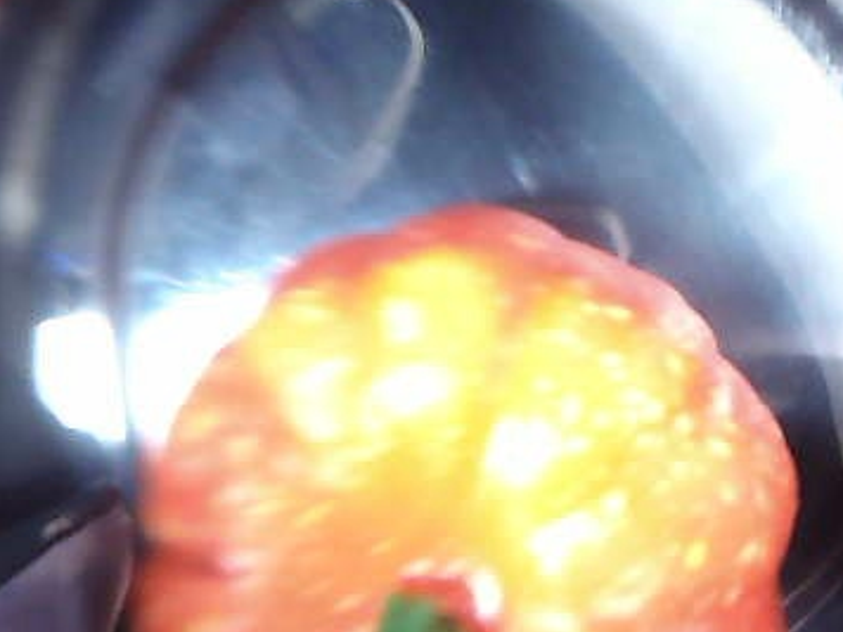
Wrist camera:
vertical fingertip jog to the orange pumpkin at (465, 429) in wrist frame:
Up 2.5 cm.
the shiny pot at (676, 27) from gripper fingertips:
6.8 cm.
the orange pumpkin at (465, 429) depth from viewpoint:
10.2 cm.
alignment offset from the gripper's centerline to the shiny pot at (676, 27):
Right 2.3 cm, up 5.6 cm.
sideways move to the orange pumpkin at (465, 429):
Left 0.4 cm.
